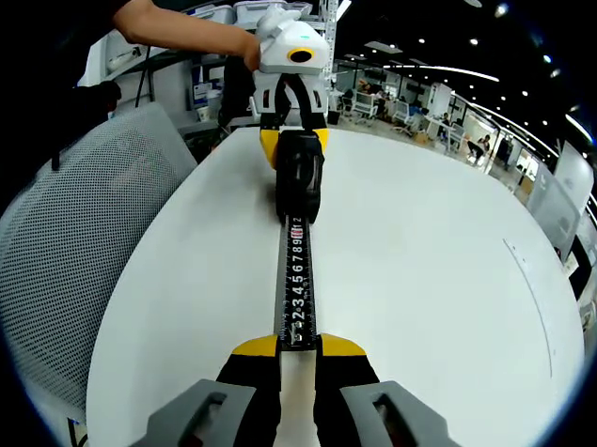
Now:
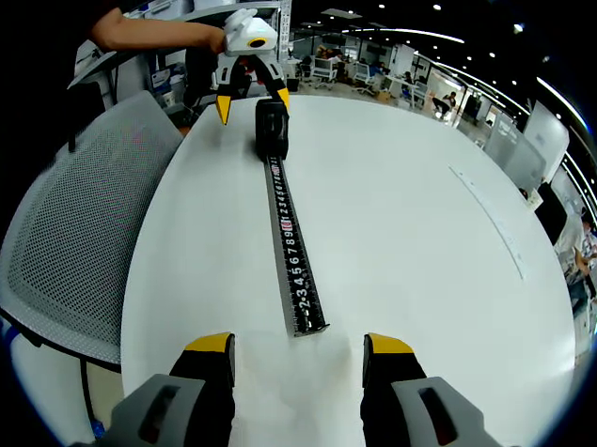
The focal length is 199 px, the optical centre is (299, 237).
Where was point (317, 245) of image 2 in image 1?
hidden
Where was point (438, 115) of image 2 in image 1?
[472, 159]
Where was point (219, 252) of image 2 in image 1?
[196, 360]
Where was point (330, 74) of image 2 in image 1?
[370, 110]
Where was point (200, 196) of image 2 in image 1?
[189, 261]
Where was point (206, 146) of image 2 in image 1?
[217, 182]
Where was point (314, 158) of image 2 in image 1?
[352, 223]
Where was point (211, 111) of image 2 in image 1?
[238, 135]
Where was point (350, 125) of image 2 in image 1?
[397, 175]
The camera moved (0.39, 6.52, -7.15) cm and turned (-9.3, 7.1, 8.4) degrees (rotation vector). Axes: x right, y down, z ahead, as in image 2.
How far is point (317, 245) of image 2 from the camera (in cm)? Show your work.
In image 1: hidden, so can't triangulate
Estimated depth: about 19.3 cm
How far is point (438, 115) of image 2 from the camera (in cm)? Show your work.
In image 1: (472, 159)
Lens distortion: too large to triangulate
Estimated depth: about 311.9 cm
